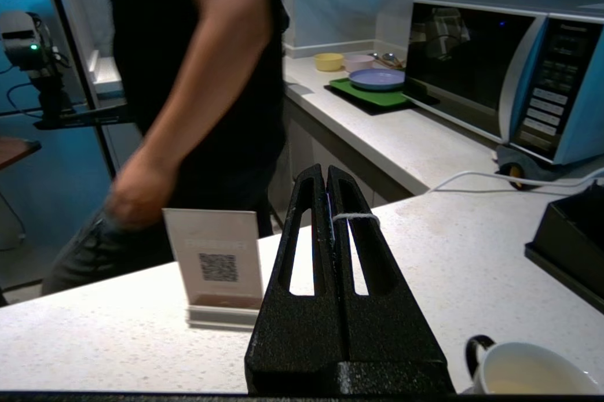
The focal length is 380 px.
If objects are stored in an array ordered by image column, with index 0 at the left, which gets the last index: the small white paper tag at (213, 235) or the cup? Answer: the cup
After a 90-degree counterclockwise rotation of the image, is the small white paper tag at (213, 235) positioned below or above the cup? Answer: below
